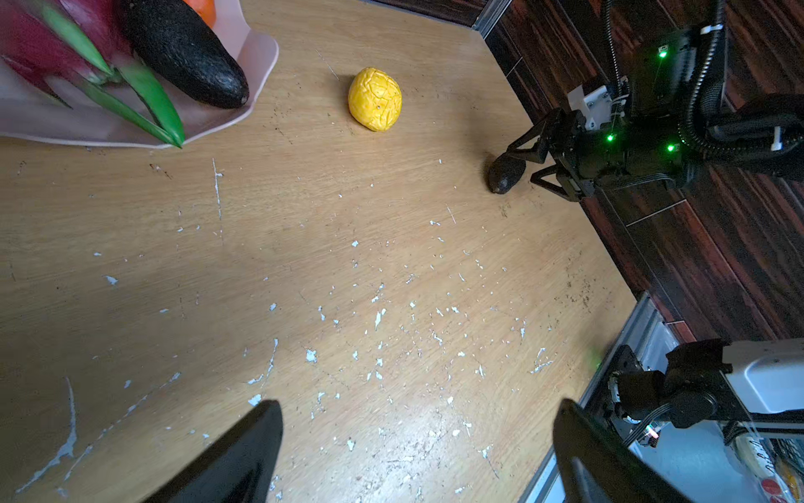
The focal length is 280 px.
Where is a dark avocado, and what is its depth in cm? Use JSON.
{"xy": [168, 34], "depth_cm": 18.7}
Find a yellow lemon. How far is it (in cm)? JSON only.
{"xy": [375, 93], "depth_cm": 34.1}
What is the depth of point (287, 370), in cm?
23.6
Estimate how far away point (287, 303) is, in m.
0.26
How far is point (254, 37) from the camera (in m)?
0.27
